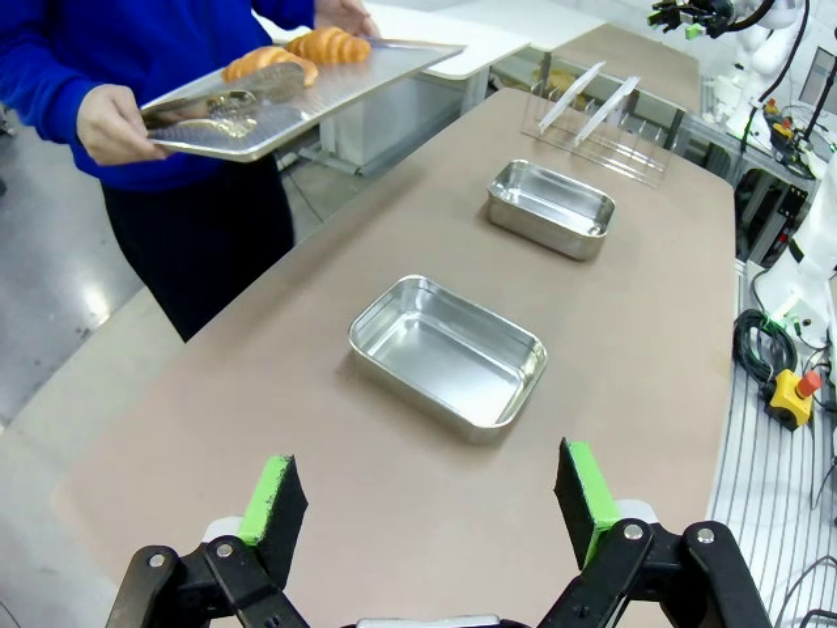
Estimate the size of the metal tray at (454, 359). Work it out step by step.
Physical size ~ 19.3 cm
Edges: (373, 304), (524, 402)
Size in pixels = sqrt((524 - 373)**2 + (402 - 304)**2) = 180 px
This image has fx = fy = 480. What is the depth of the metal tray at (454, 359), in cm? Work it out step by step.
Depth = focal length * physical size / size in pixels = 480 * 19.3 / 180 = 51.5 cm
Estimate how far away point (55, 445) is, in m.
1.265
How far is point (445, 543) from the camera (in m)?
0.394
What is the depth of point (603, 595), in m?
0.073
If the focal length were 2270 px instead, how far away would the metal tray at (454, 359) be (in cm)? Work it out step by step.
Depth = focal length * physical size / size in pixels = 2270 * 19.3 / 180 = 243.4 cm
